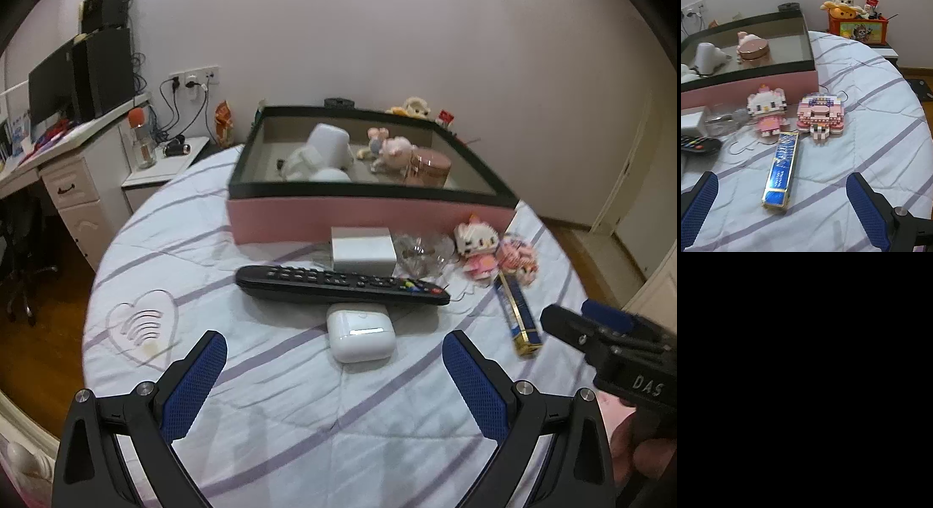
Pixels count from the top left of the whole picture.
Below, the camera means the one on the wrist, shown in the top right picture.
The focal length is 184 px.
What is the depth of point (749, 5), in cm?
96.3
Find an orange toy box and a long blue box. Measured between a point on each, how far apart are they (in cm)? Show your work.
Orange toy box: pixel (857, 27), depth ≈ 82.3 cm
Long blue box: pixel (782, 170), depth ≈ 16.0 cm
Difference across the image ≈ 69.9 cm
Depth difference = 82.3 - 16.0 = 66.3 cm
Distance = sqrt(difference across the image^2 + depth difference^2) = sqrt(69.9^2 + 66.3^2) = 96.3 cm
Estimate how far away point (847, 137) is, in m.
0.183
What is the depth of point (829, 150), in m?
0.178
